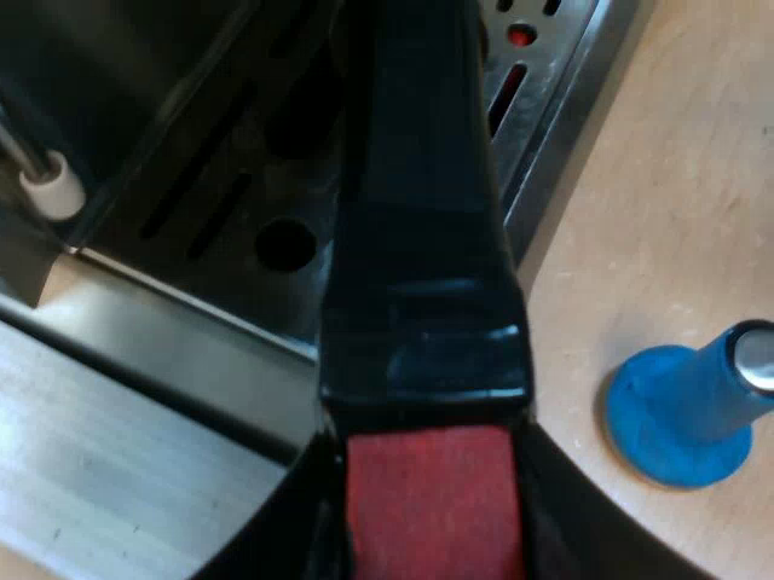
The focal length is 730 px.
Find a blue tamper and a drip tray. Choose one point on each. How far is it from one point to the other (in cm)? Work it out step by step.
Blue tamper: at (689, 405), depth ≈ 22.9 cm
Drip tray: at (550, 73), depth ≈ 25.8 cm
Difference in the image plane ≈ 11.8 cm
Depth difference = 25.8 − 22.9 = 2.9 cm
Total distance = √(difference in the image plane² + depth difference²) = √(11.8² + 2.9²) = 12.2 cm
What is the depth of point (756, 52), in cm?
34.1
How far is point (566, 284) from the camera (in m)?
0.289
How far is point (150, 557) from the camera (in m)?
0.194
